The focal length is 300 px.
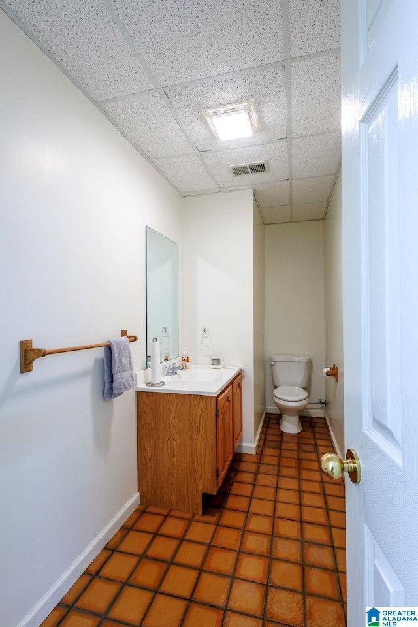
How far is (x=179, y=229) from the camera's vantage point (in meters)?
2.93

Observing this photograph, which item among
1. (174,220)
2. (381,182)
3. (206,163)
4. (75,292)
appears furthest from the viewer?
(174,220)

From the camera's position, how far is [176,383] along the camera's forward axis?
2.24 metres

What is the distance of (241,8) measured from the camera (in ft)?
3.87

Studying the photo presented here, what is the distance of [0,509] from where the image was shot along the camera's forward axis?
3.64ft

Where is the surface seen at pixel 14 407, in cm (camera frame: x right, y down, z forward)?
(-77, 37, 119)

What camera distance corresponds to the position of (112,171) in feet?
6.04

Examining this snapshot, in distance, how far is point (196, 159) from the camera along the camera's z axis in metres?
2.30

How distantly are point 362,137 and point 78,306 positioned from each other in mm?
1392

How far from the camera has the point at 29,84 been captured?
1.26 metres

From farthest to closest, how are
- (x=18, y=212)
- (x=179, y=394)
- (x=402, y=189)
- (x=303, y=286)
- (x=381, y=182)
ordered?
(x=303, y=286) → (x=179, y=394) → (x=18, y=212) → (x=381, y=182) → (x=402, y=189)

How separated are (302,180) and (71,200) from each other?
6.54 ft

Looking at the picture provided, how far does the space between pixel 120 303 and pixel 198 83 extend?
1283mm

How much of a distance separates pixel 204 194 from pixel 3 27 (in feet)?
6.37

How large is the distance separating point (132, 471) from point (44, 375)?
3.57 ft

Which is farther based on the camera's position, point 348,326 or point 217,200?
point 217,200

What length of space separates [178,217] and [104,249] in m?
1.30

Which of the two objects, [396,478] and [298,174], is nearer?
[396,478]

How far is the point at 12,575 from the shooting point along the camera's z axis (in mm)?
1146

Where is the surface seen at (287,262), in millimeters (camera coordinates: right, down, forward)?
(1002, -658, 3861)

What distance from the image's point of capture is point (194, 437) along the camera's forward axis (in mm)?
1984

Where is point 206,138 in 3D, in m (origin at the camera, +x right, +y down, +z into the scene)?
(-0.02, -1.18, 2.02)

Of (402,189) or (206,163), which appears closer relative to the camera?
(402,189)
